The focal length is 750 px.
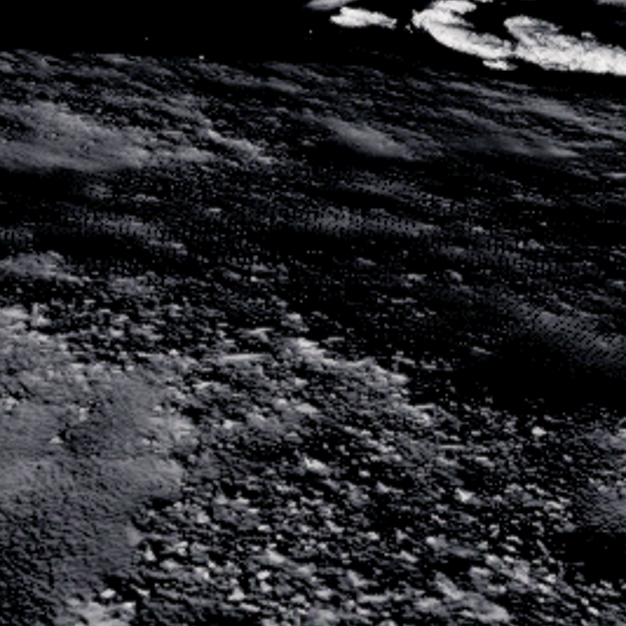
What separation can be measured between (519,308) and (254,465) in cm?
190

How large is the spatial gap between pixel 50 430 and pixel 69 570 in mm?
816

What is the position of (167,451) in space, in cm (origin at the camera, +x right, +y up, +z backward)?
(-56, -56, -343)

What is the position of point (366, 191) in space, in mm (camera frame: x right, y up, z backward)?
(480, 1052, -6358)

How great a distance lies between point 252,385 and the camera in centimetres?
378

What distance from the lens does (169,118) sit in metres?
7.82

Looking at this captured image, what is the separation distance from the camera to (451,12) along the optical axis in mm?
12682

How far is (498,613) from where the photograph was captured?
2.59 meters

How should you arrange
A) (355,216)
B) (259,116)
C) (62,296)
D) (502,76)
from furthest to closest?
(502,76) > (259,116) > (355,216) > (62,296)

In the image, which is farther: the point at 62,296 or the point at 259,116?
the point at 259,116

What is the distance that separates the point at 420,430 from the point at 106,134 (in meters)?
5.09

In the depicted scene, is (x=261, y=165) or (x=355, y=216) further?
(x=261, y=165)

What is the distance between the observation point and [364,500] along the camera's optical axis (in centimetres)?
308

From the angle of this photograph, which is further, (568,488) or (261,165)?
(261,165)

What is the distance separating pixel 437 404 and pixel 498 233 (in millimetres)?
2347

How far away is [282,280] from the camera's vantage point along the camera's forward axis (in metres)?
4.74

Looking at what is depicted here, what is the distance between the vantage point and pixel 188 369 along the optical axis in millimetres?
3926

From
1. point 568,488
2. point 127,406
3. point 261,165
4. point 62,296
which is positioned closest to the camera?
point 568,488

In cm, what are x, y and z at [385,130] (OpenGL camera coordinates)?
(79, 197, -790)

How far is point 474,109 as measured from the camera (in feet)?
29.1

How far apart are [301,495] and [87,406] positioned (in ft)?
3.80

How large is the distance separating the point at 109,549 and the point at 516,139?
6.38 m

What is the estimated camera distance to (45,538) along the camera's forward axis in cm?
309
